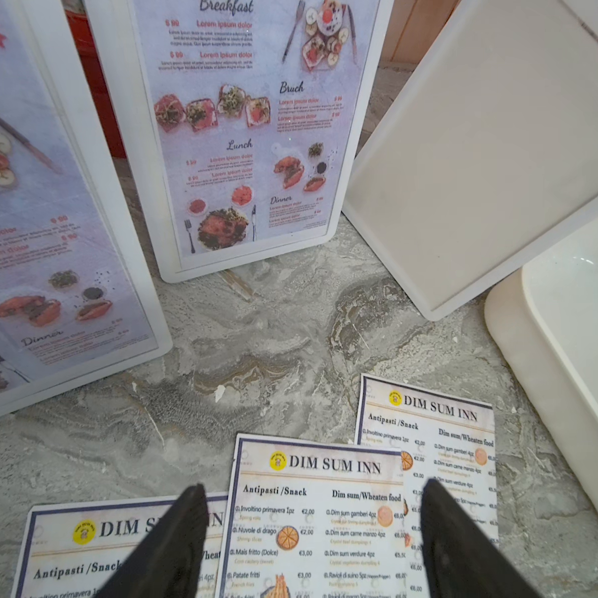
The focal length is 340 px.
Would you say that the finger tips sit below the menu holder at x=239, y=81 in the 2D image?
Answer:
Yes.
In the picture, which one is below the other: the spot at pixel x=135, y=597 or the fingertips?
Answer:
The spot at pixel x=135, y=597.
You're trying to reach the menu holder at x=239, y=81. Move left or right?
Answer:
Left.
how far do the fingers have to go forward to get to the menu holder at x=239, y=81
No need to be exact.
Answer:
16 centimeters.
